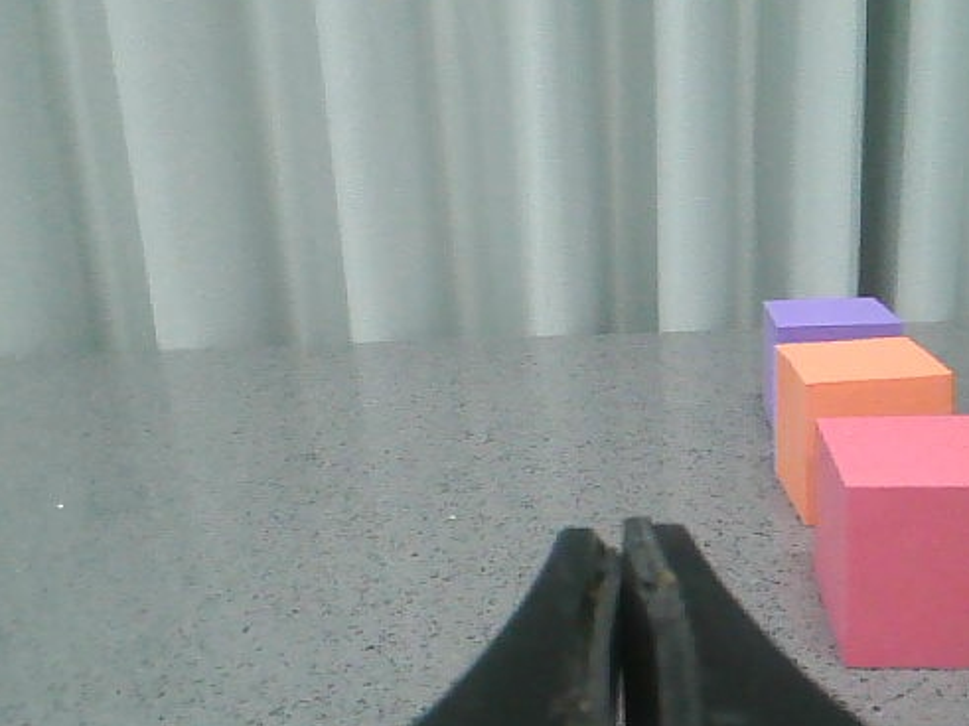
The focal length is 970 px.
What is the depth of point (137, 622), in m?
0.345
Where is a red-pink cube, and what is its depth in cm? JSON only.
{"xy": [934, 551], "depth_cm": 28.6}
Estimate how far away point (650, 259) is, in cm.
72.9
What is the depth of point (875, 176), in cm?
71.7
